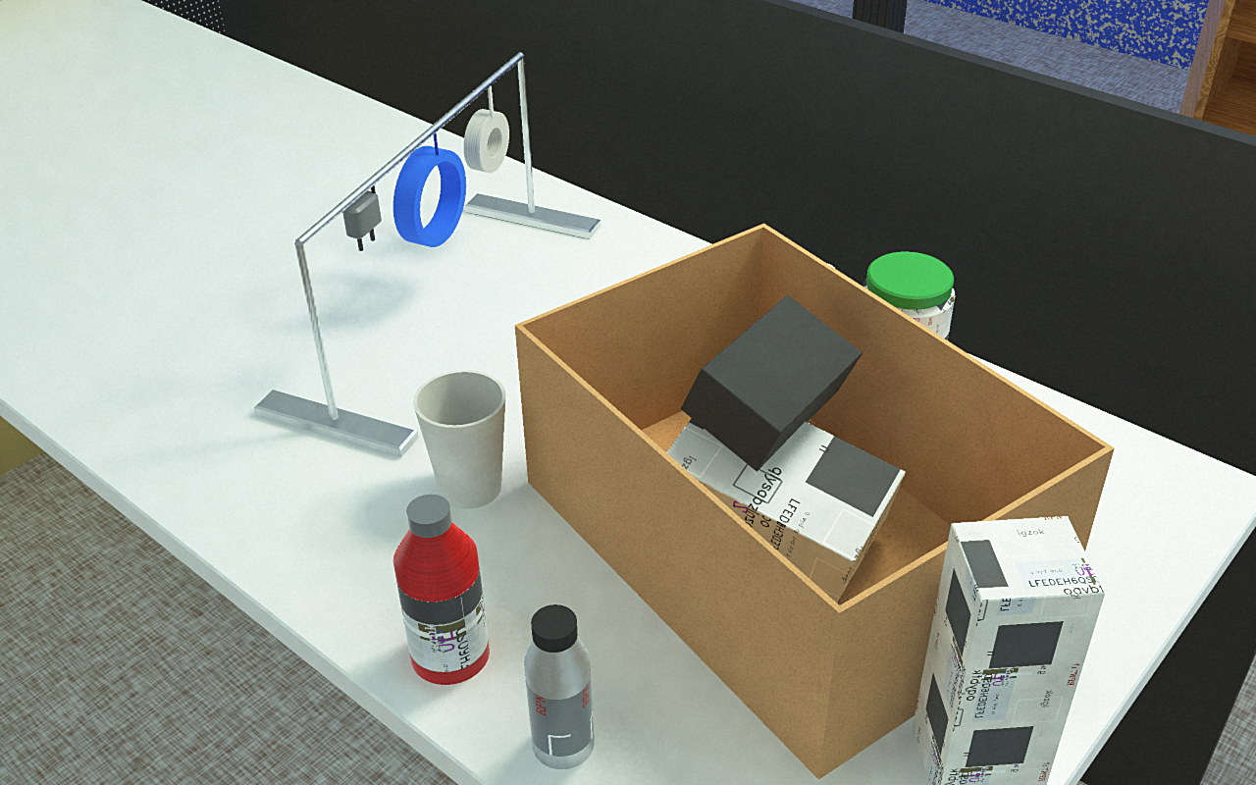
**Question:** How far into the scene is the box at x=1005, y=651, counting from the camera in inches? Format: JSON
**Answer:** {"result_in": 31.0}

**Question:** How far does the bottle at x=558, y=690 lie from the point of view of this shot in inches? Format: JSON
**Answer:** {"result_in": 33.8}

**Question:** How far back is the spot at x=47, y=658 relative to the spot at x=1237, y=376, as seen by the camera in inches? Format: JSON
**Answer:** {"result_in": 26.6}

